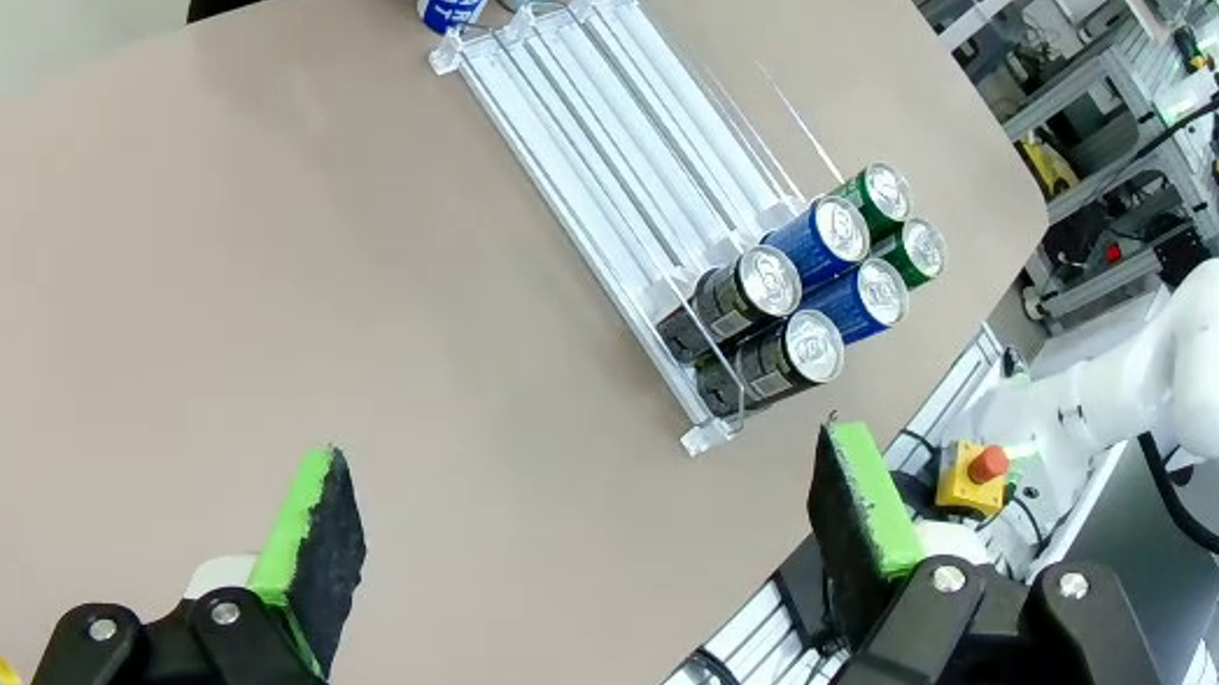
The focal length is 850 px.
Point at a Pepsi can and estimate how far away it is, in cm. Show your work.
Position in the image: (826, 243)
Opposite edges: (801, 215), (844, 270)
Apparent size = sqrt((844 - 801)^2 + (270 - 215)^2) = 70 px
Actual size: about 5.0 cm
Depth = focal length * actual size / apparent size = 850 * 5.0 / 70 = 60.7 cm
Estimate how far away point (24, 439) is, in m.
0.443
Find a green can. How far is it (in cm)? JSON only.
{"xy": [882, 192], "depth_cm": 61.6}
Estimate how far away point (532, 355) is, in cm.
60.3
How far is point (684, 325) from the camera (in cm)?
61.3
